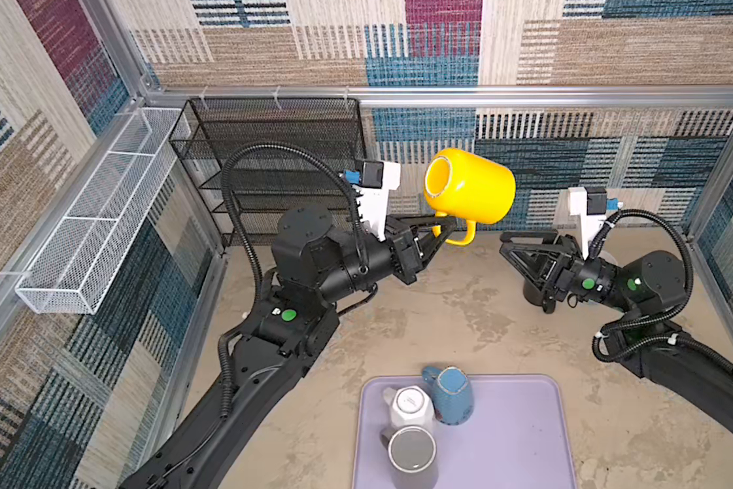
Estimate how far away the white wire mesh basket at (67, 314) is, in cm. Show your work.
Real size ≈ 7.5 cm
Edge pixels: (38, 313), (96, 314)
Apparent size = √((96 − 38)² + (314 − 313)²) = 58 px
Focal length ≈ 500 px
Distance from the camera = focal length × real size / apparent size = 500 × 7.5 / 58 = 64.7 cm
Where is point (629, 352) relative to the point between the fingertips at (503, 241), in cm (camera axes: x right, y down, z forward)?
15.6, 14.6, -4.4
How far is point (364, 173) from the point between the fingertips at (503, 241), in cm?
21.9
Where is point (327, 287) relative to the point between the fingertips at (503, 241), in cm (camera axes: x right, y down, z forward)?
-21.5, 6.2, -10.8
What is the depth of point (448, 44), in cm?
90.7
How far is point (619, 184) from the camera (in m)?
1.172
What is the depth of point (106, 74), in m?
0.877
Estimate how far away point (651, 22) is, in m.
0.881
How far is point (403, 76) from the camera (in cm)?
95.4
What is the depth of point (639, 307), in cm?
63.1
